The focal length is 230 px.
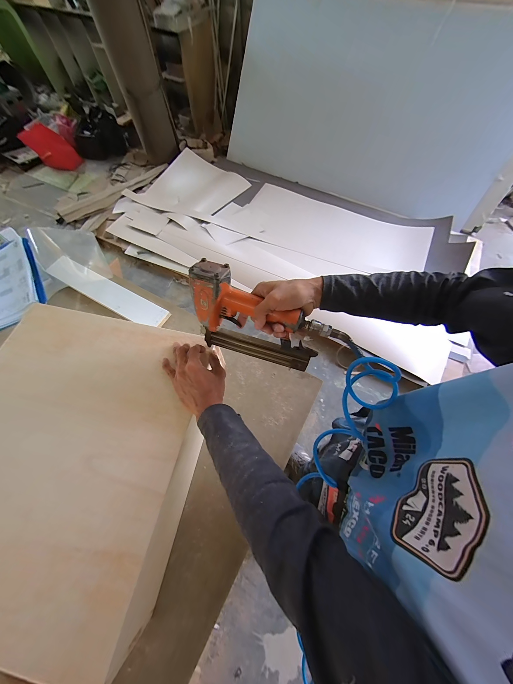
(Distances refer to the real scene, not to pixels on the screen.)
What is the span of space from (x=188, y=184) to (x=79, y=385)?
2.091 meters

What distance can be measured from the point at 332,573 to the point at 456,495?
5.37 inches

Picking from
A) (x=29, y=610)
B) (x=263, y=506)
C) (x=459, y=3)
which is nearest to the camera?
(x=263, y=506)

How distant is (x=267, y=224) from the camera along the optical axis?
198.2cm

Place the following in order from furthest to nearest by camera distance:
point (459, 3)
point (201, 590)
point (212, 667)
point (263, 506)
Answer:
1. point (459, 3)
2. point (212, 667)
3. point (201, 590)
4. point (263, 506)

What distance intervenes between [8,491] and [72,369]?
0.693 ft

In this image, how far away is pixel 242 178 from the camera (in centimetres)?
204.9

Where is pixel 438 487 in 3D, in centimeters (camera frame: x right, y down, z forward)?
(19.4, 15.4, 24.2)

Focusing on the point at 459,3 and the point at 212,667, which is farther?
the point at 459,3

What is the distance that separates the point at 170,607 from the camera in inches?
16.94

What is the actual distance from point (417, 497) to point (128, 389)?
48.7cm

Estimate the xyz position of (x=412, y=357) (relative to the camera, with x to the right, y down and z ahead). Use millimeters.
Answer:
(910, 93, 1328)

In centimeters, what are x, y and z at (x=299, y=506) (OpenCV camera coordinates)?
(4.9, 19.1, 26.4)

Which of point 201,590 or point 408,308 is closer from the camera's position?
point 408,308

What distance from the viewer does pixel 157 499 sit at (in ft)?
1.229

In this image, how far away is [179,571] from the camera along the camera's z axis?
1.496 ft

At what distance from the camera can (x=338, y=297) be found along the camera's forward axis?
0.376 meters

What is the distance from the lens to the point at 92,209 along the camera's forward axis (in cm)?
201.5

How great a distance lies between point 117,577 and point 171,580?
0.180 m

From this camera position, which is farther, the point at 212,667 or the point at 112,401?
the point at 212,667

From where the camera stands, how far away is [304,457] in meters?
1.167

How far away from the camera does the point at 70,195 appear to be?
6.782 ft

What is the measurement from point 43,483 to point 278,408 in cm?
46.7
